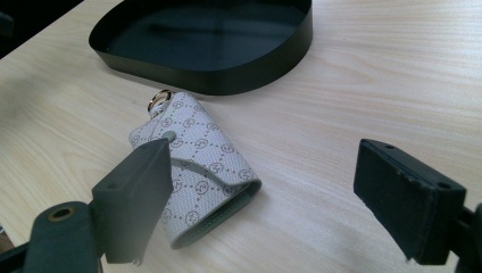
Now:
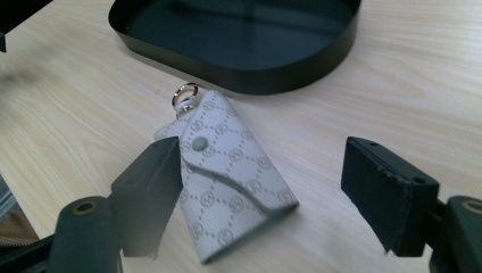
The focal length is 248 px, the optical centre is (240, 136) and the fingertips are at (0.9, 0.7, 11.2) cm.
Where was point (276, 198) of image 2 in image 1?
[237, 176]
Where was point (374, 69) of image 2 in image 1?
[329, 64]
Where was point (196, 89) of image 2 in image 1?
[169, 94]
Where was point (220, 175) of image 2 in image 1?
[186, 162]
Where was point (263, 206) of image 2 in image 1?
[224, 184]
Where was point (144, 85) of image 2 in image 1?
[123, 97]
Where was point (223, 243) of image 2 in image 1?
[190, 224]
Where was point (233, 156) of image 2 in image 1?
[199, 144]
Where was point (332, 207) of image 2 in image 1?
[294, 185]
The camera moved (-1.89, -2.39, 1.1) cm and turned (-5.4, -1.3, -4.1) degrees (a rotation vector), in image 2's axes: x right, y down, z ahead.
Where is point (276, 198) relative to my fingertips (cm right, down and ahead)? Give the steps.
Same point in image 1: (237, 176)
Lens distortion: small
Corrected for the turn = (237, 176) rotated by (5.4, 1.3, 4.1) degrees = (241, 152)
Shift in y = 152 - 198 = -46 px
Pixels from centre = 152 - 136 = 16 px
Depth = (focal length * move down - pixels from centre * move ahead) / shift = (248 * (-2.39) - 16 * 1.1) / (-46) = (-592.72 - 17.6) / (-46) = -610.32 / (-46) = 13.3 cm
Right of the camera = (x - centre x) * depth / focal length = (276 - 240) * 13.3 / 248 = 1.9 cm
Down from the camera = (y - centre y) * depth / focal length = (198 - 136) * 13.3 / 248 = 3.3 cm
From the fingertips = (right, down, depth) - fingertips = (1.9, 3.3, 13.3) - (0.9, 0.7, 11.2) = (1.0, 2.6, 2.1) cm
If I closed now, would that point be between the fingertips? no
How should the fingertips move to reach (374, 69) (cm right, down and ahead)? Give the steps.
Same point in image 1: (329, 64)
Lens distortion: small
Corrected for the turn = (329, 64) rotated by (5.4, 1.3, 4.1) degrees = (344, 44)
Shift in x = 344 - 374 = -30 px
Pixels from centre = 344 - 240 = 104 px
Depth = (focal length * move right - pixels from centre * move ahead) / shift = (248 * (-1.89) - 104 * 1.1) / (-30) = (-468.72 - 114.4) / (-30) = -583.12 / (-30) = 19.4 cm
Right of the camera = (x - centre x) * depth / focal length = (374 - 240) * 19.4 / 248 = 10.5 cm
Down from the camera = (y - centre y) * depth / focal length = (69 - 136) * 19.4 / 248 = -5.2 cm
From the fingertips = (right, down, depth) - fingertips = (10.5, -5.2, 19.4) - (0.9, 0.7, 11.2) = (9.6, -5.9, 8.2) cm
If I closed now, would that point be between the fingertips? no
